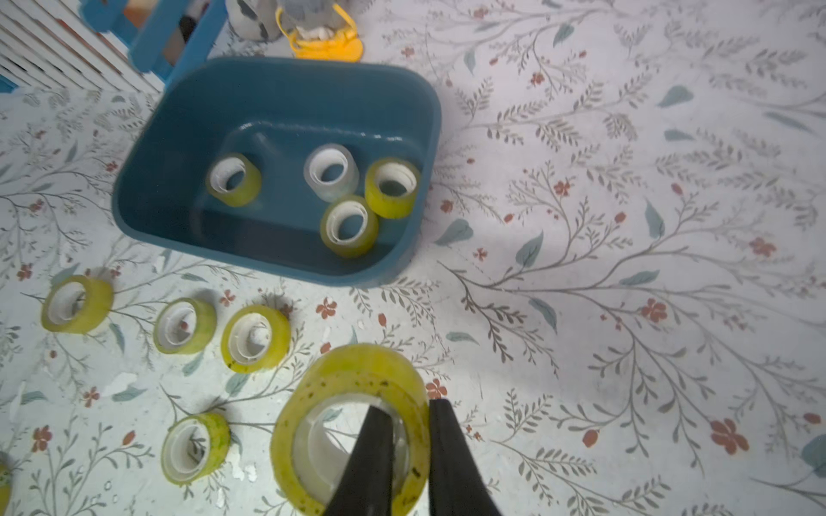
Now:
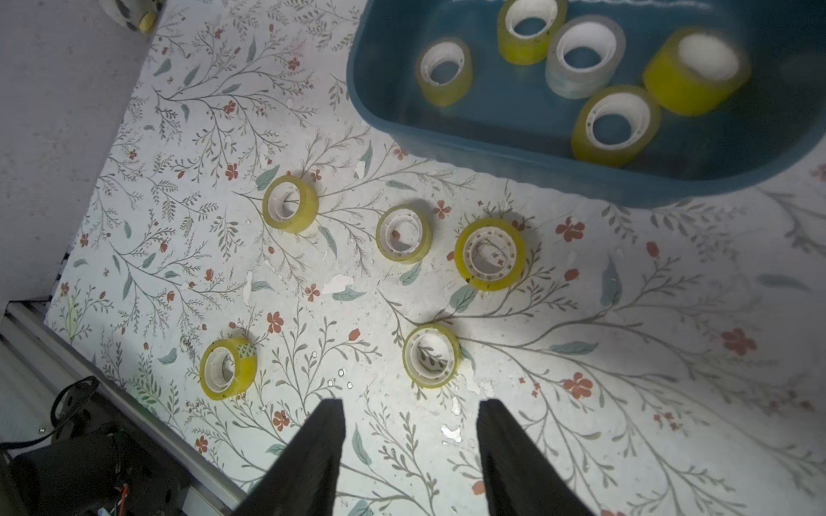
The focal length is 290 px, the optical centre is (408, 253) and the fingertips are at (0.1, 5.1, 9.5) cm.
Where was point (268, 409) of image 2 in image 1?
out of view
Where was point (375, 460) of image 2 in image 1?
out of view
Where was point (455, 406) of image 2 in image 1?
[220, 498]
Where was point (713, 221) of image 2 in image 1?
[420, 293]
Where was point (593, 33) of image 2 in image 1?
[336, 156]
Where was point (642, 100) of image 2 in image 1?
[363, 207]
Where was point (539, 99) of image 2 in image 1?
[306, 201]
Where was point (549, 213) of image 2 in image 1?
[312, 295]
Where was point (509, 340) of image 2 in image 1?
[272, 418]
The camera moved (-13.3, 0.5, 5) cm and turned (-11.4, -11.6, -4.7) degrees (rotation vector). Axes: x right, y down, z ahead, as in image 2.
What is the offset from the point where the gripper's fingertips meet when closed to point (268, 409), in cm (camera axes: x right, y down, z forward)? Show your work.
Match in image 1: out of view, so can't triangulate
Estimated depth ~ 25.7 cm
Right of the camera ~ -12.5 cm
Down from the camera ~ 12.9 cm
From the fingertips = (right, down, depth) - fingertips = (-12.5, 12.9, 25.7) - (0.1, 5.1, 9.5) = (-12.6, 7.8, 16.2) cm
Between the fingers? no
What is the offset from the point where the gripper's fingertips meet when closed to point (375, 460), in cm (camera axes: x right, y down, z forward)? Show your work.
Match in image 1: out of view, so can't triangulate
Estimated depth ~ 22.0 cm
Right of the camera ~ -2.5 cm
Down from the camera ~ 14.7 cm
From the fingertips = (right, down, depth) - fingertips = (-2.5, 14.7, 22.0) - (0.1, 5.1, 9.5) = (-2.6, 9.6, 12.5) cm
Between the fingers? no
